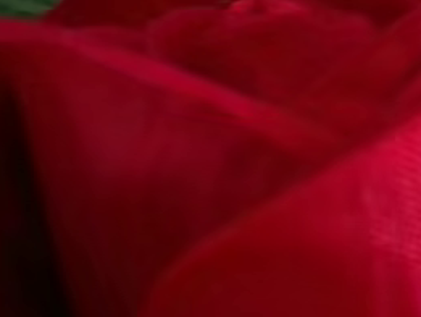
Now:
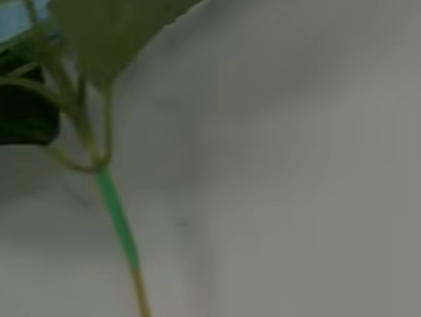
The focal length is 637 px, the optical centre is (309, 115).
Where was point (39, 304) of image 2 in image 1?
out of view
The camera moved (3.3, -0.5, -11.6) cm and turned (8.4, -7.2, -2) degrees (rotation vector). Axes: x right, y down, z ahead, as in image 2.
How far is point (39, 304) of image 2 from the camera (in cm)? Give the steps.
Same point in image 1: out of view, so can't triangulate
Depth by eye ~ 22.5 cm
